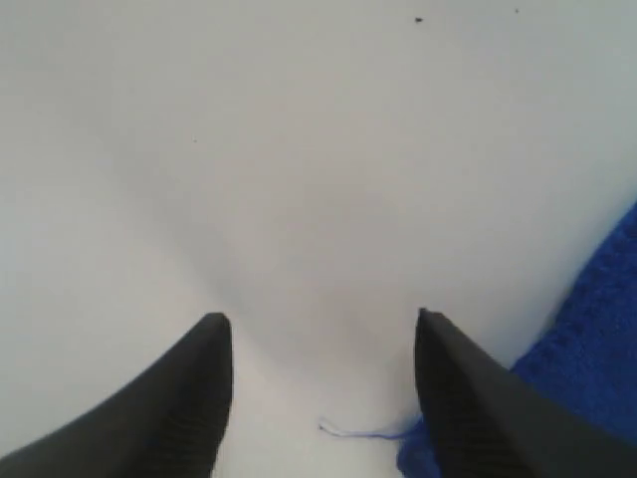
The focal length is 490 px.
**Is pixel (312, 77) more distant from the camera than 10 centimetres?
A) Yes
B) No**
A

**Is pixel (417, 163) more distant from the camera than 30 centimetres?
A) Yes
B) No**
B

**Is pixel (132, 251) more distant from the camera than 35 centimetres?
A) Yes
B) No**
B

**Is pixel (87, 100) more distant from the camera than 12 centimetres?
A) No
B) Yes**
B

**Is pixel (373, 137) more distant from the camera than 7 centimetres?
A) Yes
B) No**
A

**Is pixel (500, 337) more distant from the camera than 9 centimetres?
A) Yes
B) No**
A

